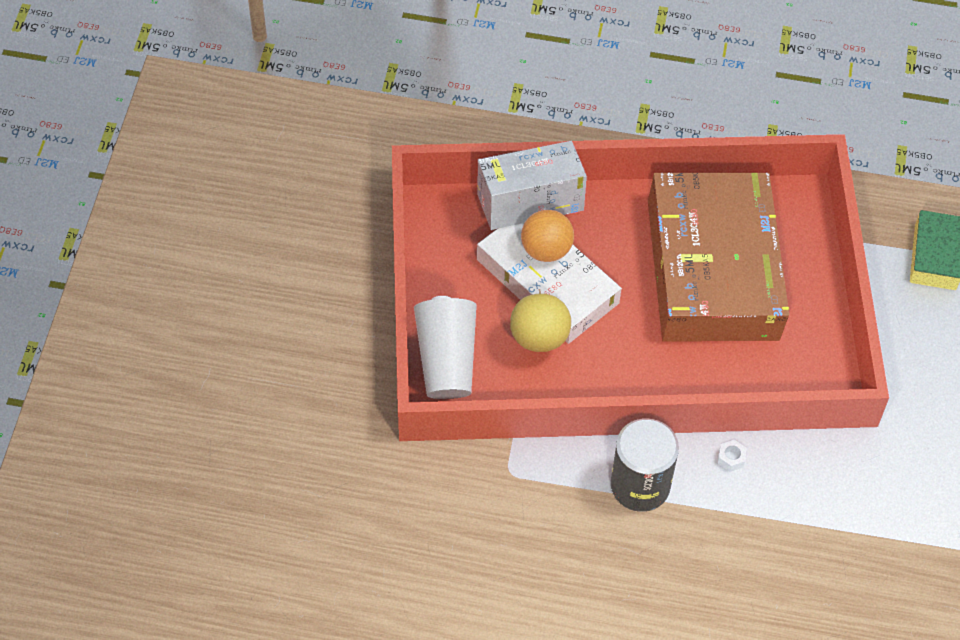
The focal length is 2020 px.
Prompt: Give the depth of the box seen at <531, 184> relative to the camera. Tell me briefly.
Response: About 2.58 m from the camera.

Prompt: Tell me the distance from the viewpoint to the can seen at <644, 464>. Tell me briefly.
Response: Looks like 2.38 m.

Prompt: Camera distance of the point at <611, 303>? Tell me briefly.
Response: The camera is 2.60 m from the point at <611, 303>.

Prompt: Can you tell how far the point at <857, 230> is from the camera? Tell me briefly.
Response: About 2.60 m.

Prompt: Looking at this photo, what's the depth of the point at <653, 191>? Tell me briefly.
Response: 2.65 m, roughly.

